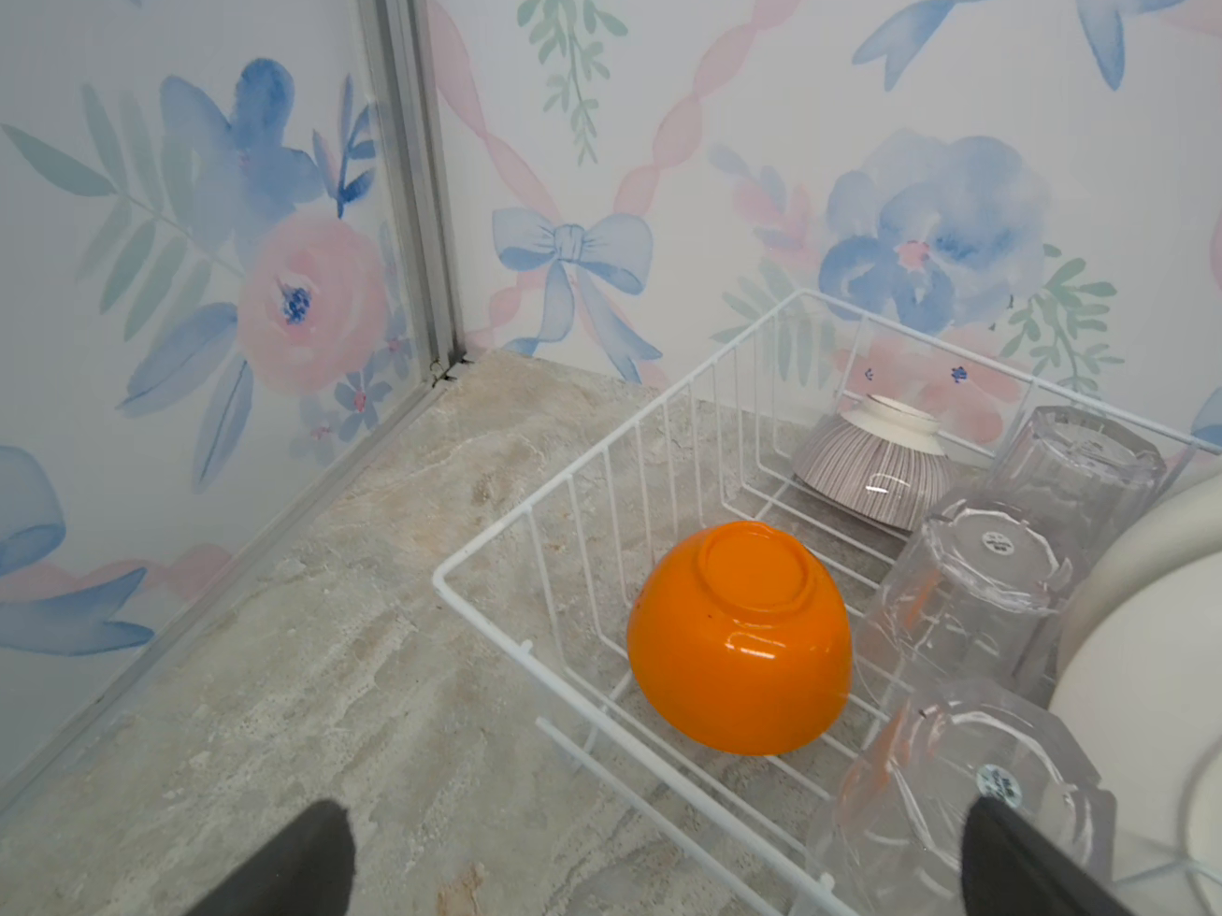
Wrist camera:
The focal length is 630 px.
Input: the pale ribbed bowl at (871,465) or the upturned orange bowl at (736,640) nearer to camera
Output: The upturned orange bowl is closer to the camera.
